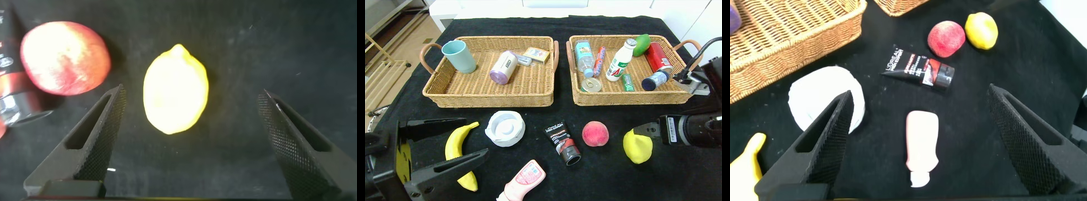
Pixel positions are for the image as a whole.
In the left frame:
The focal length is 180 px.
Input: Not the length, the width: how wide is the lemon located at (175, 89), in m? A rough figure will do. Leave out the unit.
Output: 0.07
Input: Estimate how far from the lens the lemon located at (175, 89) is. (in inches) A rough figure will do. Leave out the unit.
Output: 6
